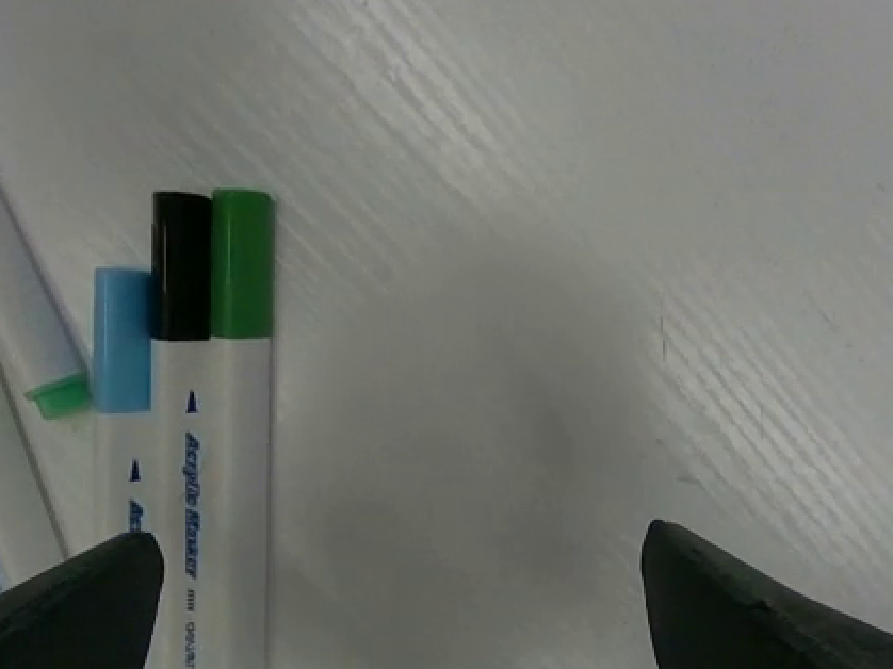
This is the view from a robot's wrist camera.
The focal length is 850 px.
> The white pen at pixel (33, 339) closer than 6 centimetres to the fingertips? Yes or no?
no
> How far off is the green cap at pixel (241, 218) from whoever took this picture? Round it. Reply in plain English.
Maybe 17 centimetres.
> Operator question: is the green cap at pixel (241, 218) to the gripper's left in this view? Yes or no?
yes
